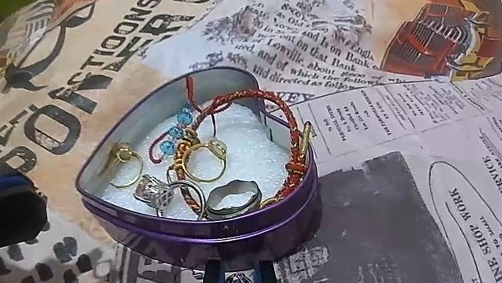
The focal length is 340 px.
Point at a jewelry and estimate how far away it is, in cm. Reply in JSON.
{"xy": [214, 145], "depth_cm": 15.4}
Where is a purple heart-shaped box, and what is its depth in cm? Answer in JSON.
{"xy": [270, 232], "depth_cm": 12.1}
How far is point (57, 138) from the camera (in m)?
0.19
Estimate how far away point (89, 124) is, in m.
0.20
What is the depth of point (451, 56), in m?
0.23
